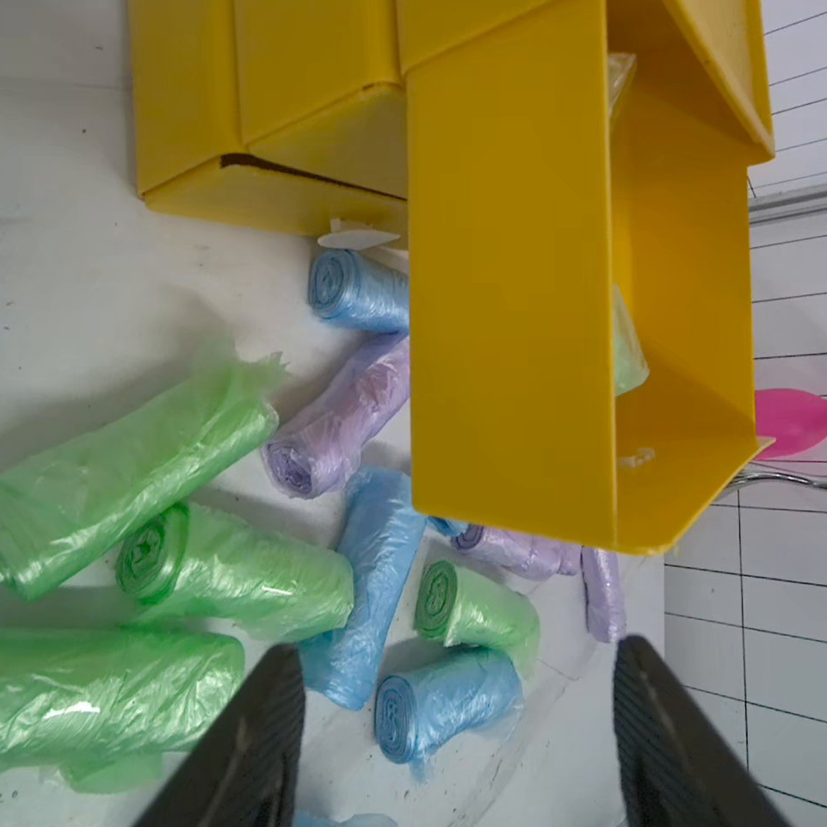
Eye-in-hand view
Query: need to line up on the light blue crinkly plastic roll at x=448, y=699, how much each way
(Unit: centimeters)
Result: 0.3 centimeters right, 24.9 centimeters down
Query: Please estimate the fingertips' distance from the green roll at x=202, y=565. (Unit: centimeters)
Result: around 16.3 centimeters
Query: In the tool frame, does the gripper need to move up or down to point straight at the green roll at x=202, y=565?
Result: down
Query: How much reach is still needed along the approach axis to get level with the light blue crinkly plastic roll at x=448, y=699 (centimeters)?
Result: around 15.3 centimeters
